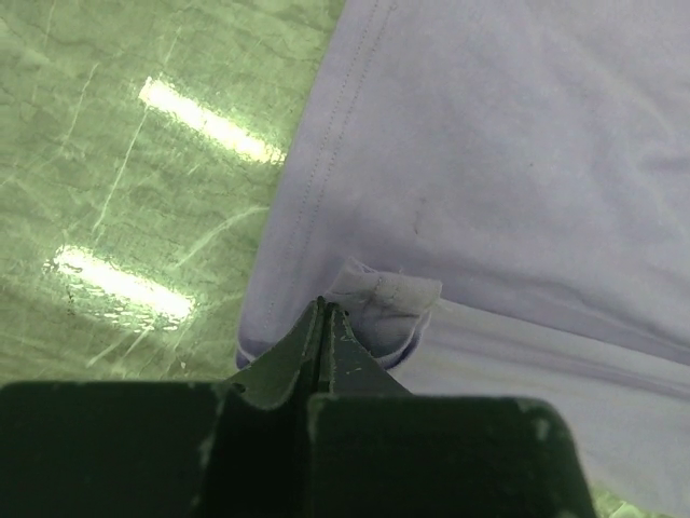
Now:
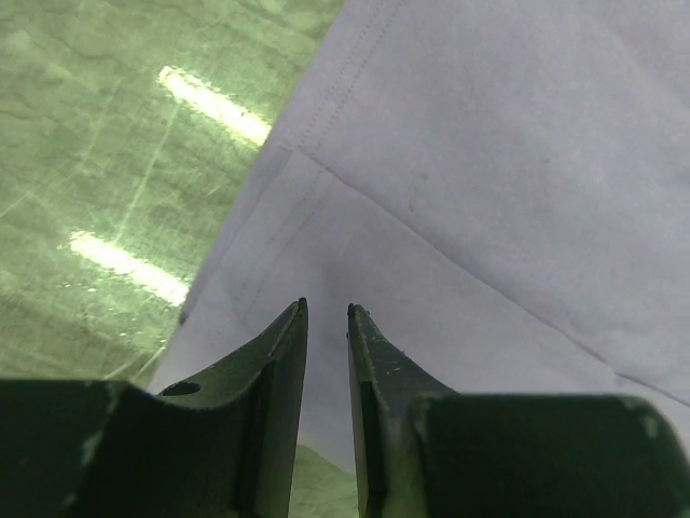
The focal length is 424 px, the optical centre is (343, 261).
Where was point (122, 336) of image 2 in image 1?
[108, 317]
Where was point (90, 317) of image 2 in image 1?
[75, 299]
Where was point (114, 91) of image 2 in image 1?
[91, 75]
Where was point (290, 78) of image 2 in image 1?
[263, 58]
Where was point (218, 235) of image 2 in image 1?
[199, 214]
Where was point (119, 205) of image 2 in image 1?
[100, 187]
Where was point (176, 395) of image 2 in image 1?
on the gripper
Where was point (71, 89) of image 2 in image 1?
[49, 74]
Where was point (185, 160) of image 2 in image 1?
[164, 141]
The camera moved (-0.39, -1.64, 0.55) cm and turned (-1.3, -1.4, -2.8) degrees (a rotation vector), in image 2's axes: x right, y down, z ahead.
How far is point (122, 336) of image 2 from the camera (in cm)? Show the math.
In image 1: (108, 317)
Lens distortion: small
Without the rotation = (108, 317) rotated by (1.3, 1.4, 2.8) degrees = (120, 295)
Parallax in y = 295 - 336 = -41 px
Pixels from centre = 295 - 261 = 34 px
Depth = (focal length * move down - pixels from centre * move ahead) / parallax = (424 * (-1.64) - 34 * 0.55) / (-41) = (-695.36 - 18.7) / (-41) = -714.06 / (-41) = 17.4 cm
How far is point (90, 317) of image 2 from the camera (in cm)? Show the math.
In image 1: (75, 299)
Lens distortion: small
Without the rotation = (75, 299) rotated by (1.3, 1.4, 2.8) degrees = (88, 276)
Parallax in y = 276 - 317 = -41 px
Pixels from centre = 276 - 261 = 15 px
Depth = (focal length * move down - pixels from centre * move ahead) / parallax = (424 * (-1.64) - 15 * 0.55) / (-41) = (-695.36 - 8.25) / (-41) = -703.61 / (-41) = 17.2 cm
